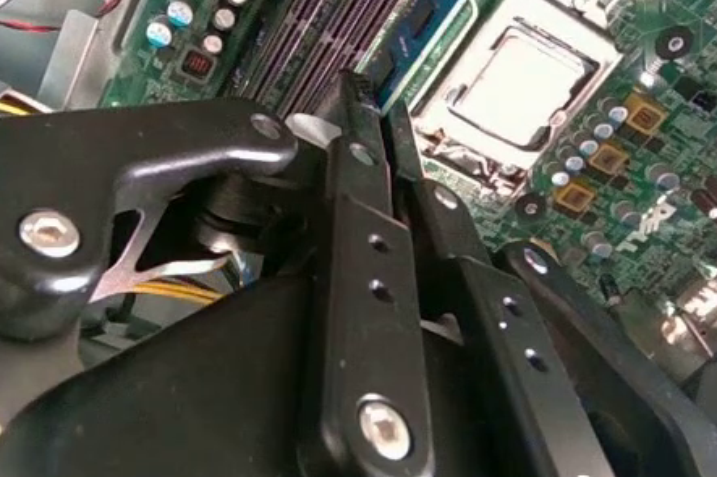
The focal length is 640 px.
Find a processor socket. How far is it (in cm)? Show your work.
Position in the image: (538, 59)
Endpoints: (448, 166), (575, 10)
Apparent size = √((575 - 448)² + (166 - 10)²) = 201 px
Physical size ≈ 6.6 cm
Depth = focal length · physical size / apparent size = 640 · 6.6 / 201 = 21.0 cm
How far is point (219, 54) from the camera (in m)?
0.20
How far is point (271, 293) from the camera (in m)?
0.09
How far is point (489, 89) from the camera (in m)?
0.21
